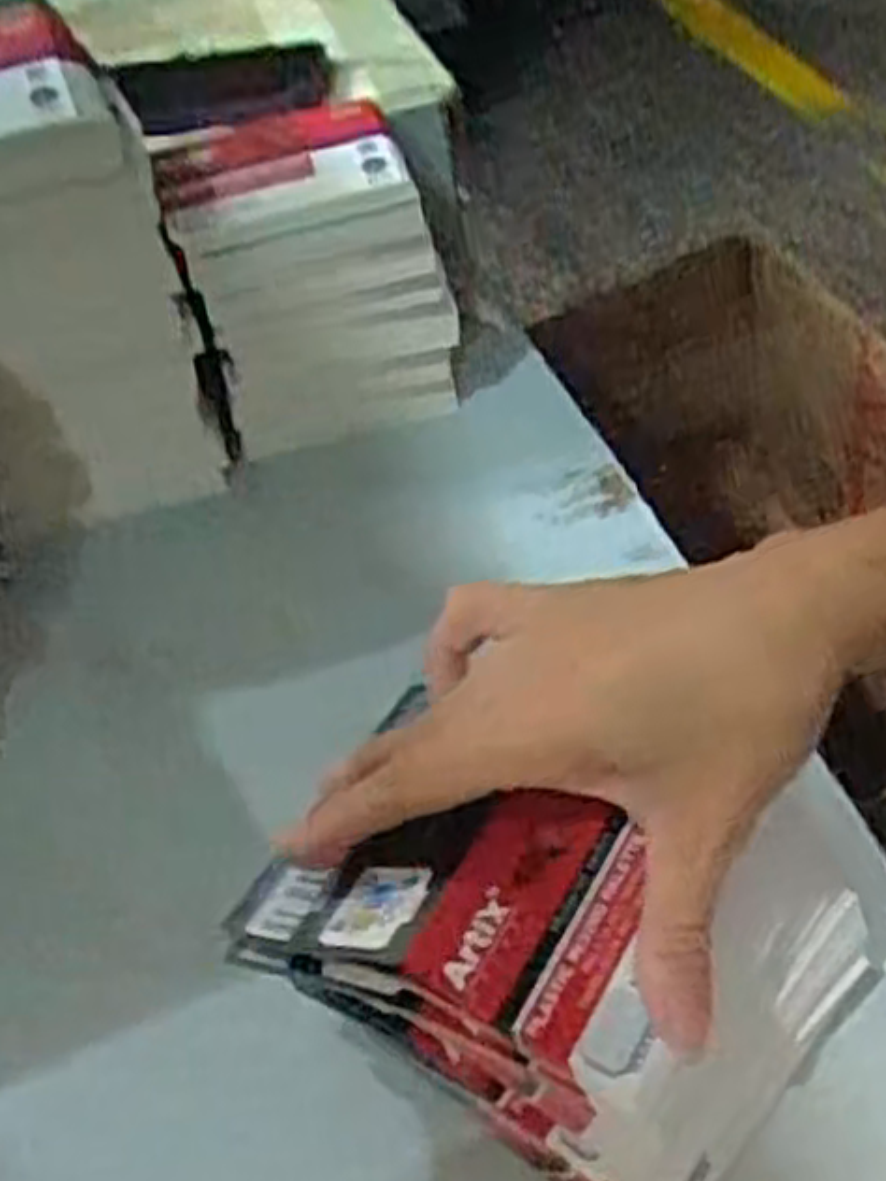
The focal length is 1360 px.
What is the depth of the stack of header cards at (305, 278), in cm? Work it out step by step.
Edge pixels: (271, 115), (348, 435)
Real size: about 15.0 cm
Size in the image = sqrt((348 - 271)^2 + (435 - 115)^2) = 329 px
Distance = focal length * real size / size in the image = 1360 * 15.0 / 329 = 62.0 cm
